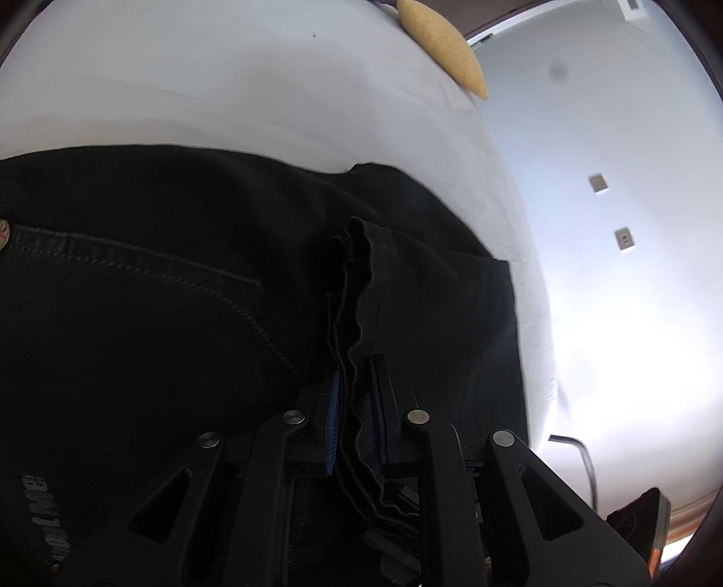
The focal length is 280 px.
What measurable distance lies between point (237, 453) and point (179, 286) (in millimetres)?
74

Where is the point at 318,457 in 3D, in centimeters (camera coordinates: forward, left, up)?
(6.8, 1.1, -4.5)

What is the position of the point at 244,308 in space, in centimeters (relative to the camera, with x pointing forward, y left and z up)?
(12.0, 5.1, -0.6)

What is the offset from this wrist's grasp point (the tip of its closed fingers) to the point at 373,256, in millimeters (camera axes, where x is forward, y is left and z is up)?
(21, -9, 56)

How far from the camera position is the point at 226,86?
0.148 metres

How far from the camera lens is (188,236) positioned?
111 millimetres

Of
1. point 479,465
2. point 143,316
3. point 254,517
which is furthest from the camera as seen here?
point 143,316

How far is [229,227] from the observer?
0.123 meters

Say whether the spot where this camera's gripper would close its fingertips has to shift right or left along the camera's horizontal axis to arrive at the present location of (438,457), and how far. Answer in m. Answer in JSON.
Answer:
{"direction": "right", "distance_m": 0.021}

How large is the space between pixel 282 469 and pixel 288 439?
0.042 feet

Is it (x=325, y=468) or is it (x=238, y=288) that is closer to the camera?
(x=325, y=468)

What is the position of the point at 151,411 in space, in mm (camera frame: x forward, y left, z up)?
(82, 83, -46)

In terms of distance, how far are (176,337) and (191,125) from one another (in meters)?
0.130

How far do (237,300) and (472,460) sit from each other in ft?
0.368

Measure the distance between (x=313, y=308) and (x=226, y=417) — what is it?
6.8 centimetres

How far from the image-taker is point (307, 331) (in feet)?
0.442

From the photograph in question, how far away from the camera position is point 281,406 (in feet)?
0.382

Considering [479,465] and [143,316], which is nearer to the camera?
[479,465]

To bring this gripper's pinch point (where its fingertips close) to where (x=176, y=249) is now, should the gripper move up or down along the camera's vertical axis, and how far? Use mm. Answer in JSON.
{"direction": "up", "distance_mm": 56}

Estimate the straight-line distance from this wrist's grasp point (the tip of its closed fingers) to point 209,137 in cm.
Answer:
16.1

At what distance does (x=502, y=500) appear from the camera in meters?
0.048

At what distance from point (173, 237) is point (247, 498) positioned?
111 mm

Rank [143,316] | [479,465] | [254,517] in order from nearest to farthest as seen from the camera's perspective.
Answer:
[254,517] → [479,465] → [143,316]

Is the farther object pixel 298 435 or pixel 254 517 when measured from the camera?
pixel 298 435

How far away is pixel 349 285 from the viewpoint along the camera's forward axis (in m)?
0.145

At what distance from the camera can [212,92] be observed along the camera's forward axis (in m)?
0.139

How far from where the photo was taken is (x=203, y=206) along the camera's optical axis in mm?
118
